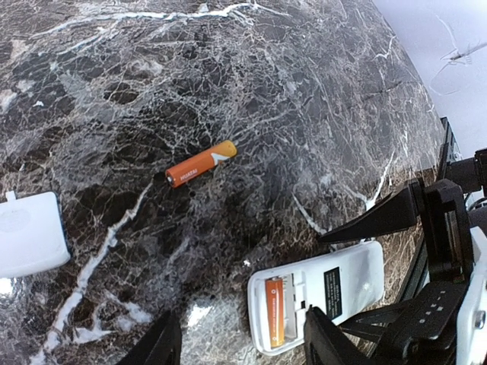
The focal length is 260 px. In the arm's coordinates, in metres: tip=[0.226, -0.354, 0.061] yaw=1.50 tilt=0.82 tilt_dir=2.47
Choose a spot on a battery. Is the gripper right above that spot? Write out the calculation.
Battery: at (179, 174)
Spot straight below the gripper: (197, 299)
Gap right in the picture: about -0.014 m
Gap up in the picture: about 0.066 m
Picture right, in the arm's axes = (cos(yaw), sin(yaw)) = (cos(1.50), sin(1.50)) = (0.071, 0.997)
Picture up, in the arm's axes = (-sin(yaw), cos(yaw)) = (-0.997, 0.071)
Move = gap right * picture right + gap up * picture up = -0.014 * (0.071, 0.997) + 0.066 * (-0.997, 0.071) = (-0.067, -0.009) m
Target = tip + move = (0.226, -0.354) + (-0.067, -0.009) = (0.159, -0.363) m
Distance to move = sqrt((-0.067)^2 + (-0.009)^2) = 0.068 m
Lined up (within 0.02 m)? 0.068 >= 0.02, so no
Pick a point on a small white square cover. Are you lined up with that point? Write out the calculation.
Small white square cover: at (33, 242)
Spot straight below the gripper: (197, 299)
Gap right in the picture: about -0.086 m
Gap up in the picture: about 0.027 m
Picture right, in the arm's axes = (cos(yaw), sin(yaw)) = (cos(1.50), sin(1.50)) = (0.071, 0.997)
Picture up, in the arm's axes = (-sin(yaw), cos(yaw)) = (-0.997, 0.071)
Move = gap right * picture right + gap up * picture up = -0.086 * (0.071, 0.997) + 0.027 * (-0.997, 0.071) = (-0.033, -0.084) m
Target = tip + move = (0.226, -0.354) + (-0.033, -0.084) = (0.193, -0.438) m
Distance to move = sqrt((-0.033)^2 + (-0.084)^2) = 0.090 m
Lined up (within 0.02 m)? 0.090 >= 0.02, so no
